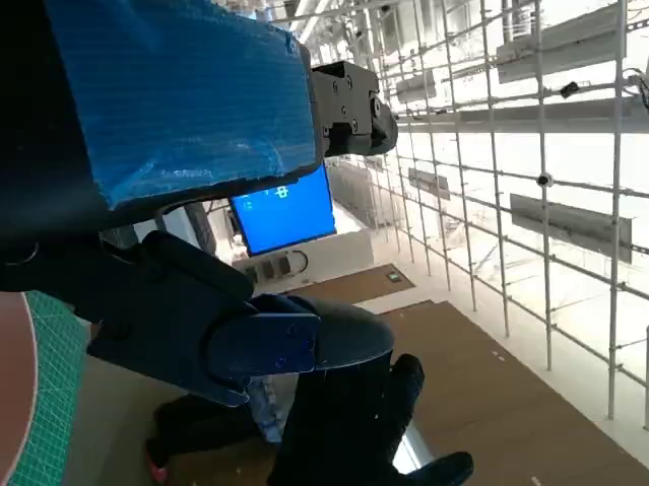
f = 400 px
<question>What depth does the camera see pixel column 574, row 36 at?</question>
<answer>I'd estimate 247.1 centimeters.</answer>
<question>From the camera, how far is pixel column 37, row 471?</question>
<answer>Somewhere near 38.6 centimeters.</answer>
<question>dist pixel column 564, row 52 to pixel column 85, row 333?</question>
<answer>309.3 centimeters</answer>
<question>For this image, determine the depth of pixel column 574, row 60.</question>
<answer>I'd say 251.4 centimeters.</answer>
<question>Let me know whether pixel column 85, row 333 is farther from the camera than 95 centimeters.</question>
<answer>No.</answer>
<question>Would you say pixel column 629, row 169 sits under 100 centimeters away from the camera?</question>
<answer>No.</answer>
